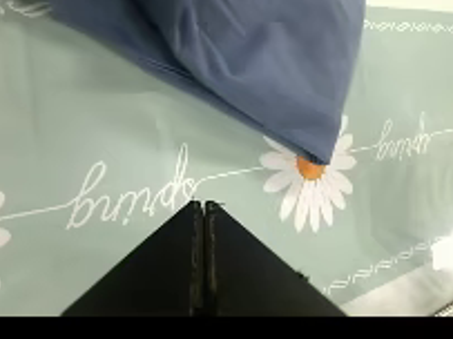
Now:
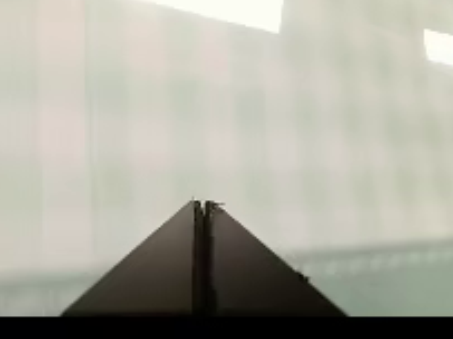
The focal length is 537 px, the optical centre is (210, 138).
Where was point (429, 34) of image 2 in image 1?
out of view
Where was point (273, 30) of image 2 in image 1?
out of view
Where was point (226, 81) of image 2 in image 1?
out of view
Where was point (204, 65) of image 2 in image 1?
out of view
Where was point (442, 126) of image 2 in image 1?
out of view
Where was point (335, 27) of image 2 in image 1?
out of view
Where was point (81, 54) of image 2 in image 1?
out of view
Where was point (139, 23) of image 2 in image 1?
out of view
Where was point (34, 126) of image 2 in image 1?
out of view
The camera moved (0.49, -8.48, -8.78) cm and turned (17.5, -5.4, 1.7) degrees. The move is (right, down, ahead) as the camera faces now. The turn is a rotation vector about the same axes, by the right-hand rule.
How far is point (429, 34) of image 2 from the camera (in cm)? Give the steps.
Match in image 1: out of view, so can't triangulate
Depth ~ 76.9 cm
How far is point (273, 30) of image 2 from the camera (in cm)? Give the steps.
Match in image 1: out of view, so can't triangulate
Depth ~ 59.0 cm
